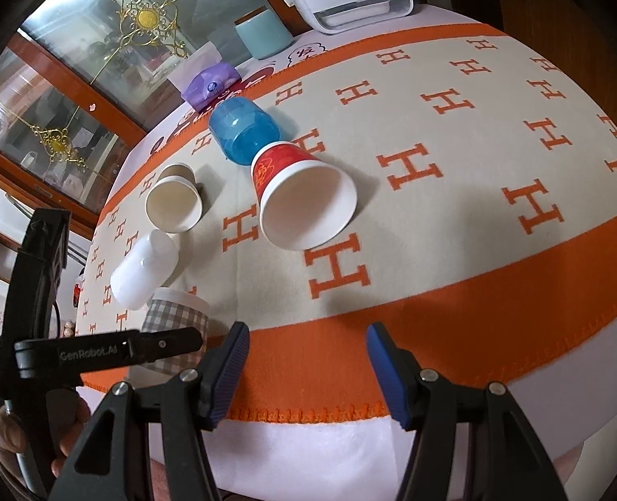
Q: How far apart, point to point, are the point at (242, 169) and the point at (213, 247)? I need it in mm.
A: About 105 mm
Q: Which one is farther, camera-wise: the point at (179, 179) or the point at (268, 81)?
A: The point at (268, 81)
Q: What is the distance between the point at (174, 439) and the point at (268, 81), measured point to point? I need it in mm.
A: About 503 mm
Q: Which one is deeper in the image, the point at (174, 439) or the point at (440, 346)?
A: The point at (440, 346)
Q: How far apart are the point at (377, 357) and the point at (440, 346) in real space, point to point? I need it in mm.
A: About 63 mm
